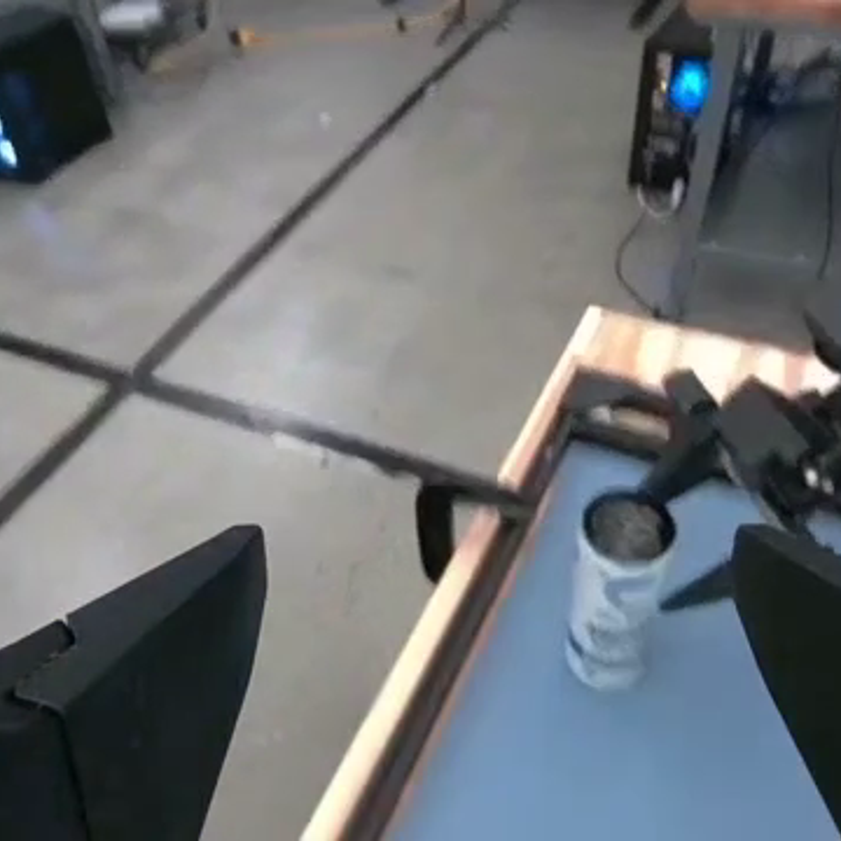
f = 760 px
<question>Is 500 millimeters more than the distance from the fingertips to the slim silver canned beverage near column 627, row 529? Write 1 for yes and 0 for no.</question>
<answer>1</answer>
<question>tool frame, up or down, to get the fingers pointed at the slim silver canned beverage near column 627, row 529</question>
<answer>down</answer>
